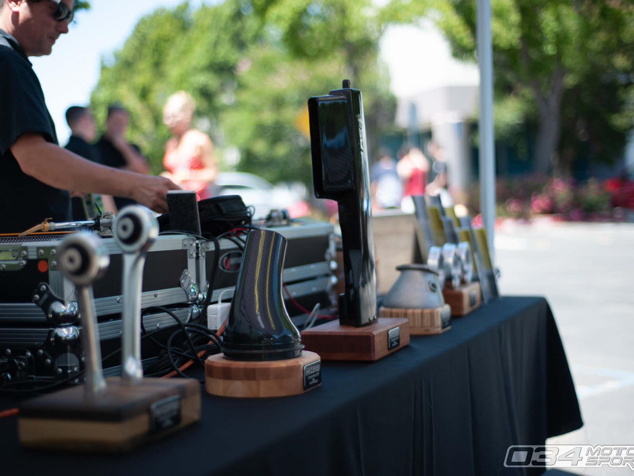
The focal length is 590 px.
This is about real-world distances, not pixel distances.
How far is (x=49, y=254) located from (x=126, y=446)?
1.68ft

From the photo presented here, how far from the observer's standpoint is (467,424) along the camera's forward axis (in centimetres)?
149

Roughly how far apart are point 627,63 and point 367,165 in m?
19.6

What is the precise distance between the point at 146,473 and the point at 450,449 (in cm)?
90

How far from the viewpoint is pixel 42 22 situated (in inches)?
59.7

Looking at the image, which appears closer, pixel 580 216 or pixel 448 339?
pixel 448 339

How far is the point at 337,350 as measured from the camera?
1290mm

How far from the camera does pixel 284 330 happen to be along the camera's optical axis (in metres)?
1.03

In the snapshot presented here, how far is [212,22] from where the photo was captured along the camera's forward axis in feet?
84.1

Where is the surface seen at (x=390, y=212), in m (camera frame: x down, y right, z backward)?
(-0.11, 0.31, -2.51)

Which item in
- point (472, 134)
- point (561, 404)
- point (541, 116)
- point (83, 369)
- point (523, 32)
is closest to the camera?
point (83, 369)

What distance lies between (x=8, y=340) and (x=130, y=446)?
0.54 meters

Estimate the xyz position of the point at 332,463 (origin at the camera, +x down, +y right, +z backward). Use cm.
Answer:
(35, 2, -92)

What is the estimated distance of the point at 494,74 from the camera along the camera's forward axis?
19.1 metres

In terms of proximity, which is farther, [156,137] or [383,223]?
[156,137]

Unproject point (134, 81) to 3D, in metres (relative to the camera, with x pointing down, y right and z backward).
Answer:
(-7.37, -8.57, -27.51)

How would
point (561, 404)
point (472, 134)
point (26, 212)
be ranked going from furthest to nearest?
point (472, 134) → point (561, 404) → point (26, 212)

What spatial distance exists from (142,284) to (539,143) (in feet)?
56.2

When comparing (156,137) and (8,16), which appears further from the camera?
(156,137)

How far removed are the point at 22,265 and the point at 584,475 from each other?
2.35 meters

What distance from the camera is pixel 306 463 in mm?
847

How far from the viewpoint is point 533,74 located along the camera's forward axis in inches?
592

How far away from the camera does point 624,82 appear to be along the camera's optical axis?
18564 mm
